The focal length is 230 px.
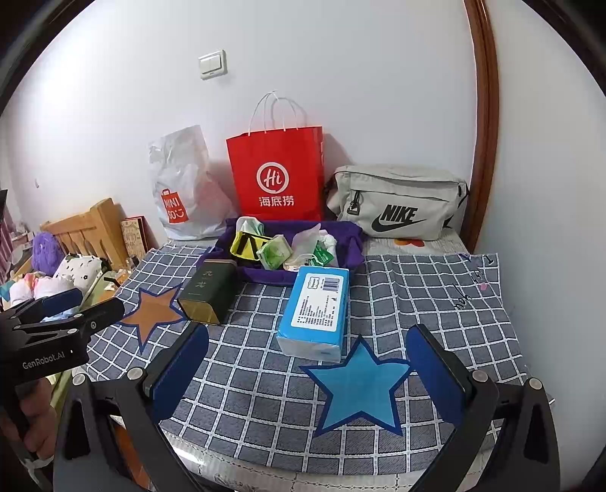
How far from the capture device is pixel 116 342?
33.5cm

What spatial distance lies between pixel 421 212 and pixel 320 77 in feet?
1.48

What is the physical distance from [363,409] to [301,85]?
0.72 metres

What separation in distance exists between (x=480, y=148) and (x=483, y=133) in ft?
0.17

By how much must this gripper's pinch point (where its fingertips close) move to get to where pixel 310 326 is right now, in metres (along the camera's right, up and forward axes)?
(0.003, -0.059, 0.184)

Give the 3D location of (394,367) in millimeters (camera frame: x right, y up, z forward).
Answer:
(124, -156, 292)

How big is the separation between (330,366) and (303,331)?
71 millimetres

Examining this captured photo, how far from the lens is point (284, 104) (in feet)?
1.80

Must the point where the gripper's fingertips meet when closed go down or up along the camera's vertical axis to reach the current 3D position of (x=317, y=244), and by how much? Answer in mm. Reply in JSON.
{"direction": "up", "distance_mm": 66}

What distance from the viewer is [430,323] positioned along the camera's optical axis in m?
0.35

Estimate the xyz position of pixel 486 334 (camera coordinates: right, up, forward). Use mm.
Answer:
(317, -136, 308)

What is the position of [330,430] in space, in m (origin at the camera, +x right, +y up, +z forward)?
(0.028, -0.215, 0.233)

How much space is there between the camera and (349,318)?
1.273 feet

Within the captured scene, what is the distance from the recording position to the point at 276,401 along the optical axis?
0.28 m

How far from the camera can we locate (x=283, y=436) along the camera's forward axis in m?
0.23

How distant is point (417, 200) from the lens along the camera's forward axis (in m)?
0.52

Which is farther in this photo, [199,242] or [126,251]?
[126,251]

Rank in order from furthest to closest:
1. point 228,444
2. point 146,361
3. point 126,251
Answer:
point 126,251 > point 146,361 > point 228,444

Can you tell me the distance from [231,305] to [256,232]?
0.693 ft

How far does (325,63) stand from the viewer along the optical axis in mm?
465

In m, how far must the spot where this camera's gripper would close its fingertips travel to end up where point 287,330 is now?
0.20

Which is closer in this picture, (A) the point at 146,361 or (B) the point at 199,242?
(A) the point at 146,361

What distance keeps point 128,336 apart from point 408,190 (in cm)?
71.9

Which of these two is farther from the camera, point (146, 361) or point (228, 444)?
point (146, 361)

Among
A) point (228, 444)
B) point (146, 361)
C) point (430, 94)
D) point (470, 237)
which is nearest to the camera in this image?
point (228, 444)

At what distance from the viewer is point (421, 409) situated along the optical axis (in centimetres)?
23.7

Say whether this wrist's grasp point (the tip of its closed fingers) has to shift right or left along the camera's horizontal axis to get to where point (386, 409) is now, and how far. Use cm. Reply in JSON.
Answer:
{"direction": "right", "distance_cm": 10.2}
